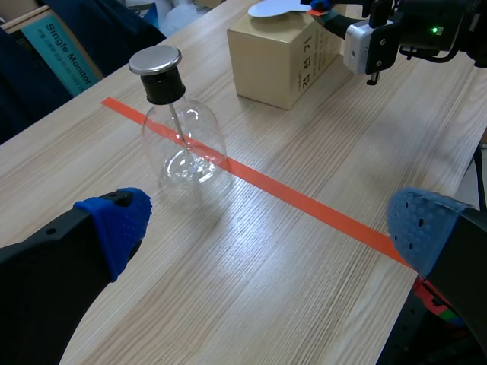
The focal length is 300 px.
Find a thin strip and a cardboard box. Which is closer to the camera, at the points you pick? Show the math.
Thin strip: pixel (376, 239), depth ≈ 30.2 cm
Cardboard box: pixel (279, 53), depth ≈ 37.9 cm
Depths: 30.2 < 37.9
Answer: thin strip
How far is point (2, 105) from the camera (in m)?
0.523
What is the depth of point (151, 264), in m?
0.318
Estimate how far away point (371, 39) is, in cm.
24.8
